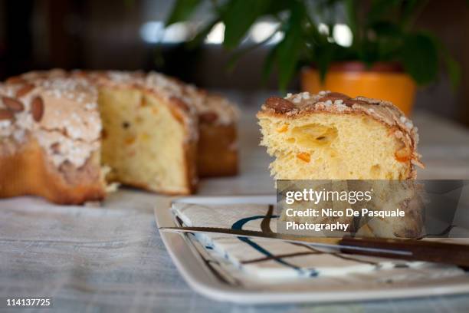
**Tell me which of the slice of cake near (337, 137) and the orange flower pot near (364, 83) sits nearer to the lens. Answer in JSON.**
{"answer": "slice of cake"}

